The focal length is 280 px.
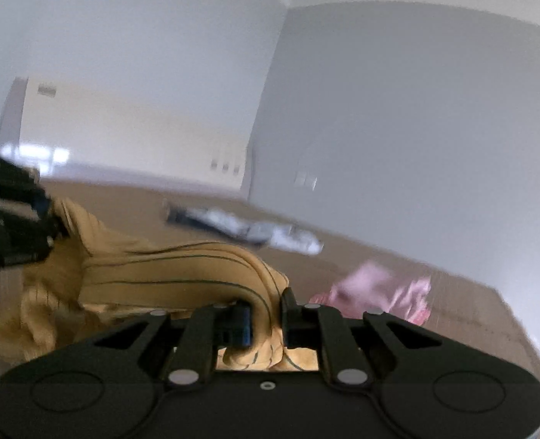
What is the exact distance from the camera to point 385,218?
5.552 feet

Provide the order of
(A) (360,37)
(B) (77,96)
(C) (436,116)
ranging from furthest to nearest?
(A) (360,37) > (C) (436,116) > (B) (77,96)

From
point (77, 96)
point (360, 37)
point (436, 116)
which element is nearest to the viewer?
point (77, 96)

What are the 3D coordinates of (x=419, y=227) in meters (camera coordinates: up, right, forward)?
(-0.041, 0.889, 1.555)

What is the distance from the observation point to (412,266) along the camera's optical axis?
1.32m

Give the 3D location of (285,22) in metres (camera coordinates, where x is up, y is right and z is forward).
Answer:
(1.831, 0.150, 2.210)

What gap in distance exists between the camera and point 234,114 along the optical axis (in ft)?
7.01

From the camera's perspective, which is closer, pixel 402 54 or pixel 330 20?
pixel 402 54

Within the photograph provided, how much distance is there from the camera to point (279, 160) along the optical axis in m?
2.19

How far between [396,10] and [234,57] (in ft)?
4.38

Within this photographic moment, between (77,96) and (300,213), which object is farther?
(300,213)

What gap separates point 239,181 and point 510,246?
1967 mm

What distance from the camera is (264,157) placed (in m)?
2.26

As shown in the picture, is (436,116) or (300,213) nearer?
(436,116)

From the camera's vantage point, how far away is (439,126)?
1.48 meters

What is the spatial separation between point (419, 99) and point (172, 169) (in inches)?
65.32

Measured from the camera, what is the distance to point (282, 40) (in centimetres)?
222.3

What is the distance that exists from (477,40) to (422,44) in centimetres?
41.5

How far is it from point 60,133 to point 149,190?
0.63 m

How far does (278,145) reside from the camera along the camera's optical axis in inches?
86.45

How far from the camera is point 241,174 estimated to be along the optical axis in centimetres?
226.0

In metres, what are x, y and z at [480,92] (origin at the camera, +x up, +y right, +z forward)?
(0.792, 1.294, 1.287)

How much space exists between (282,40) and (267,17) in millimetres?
259
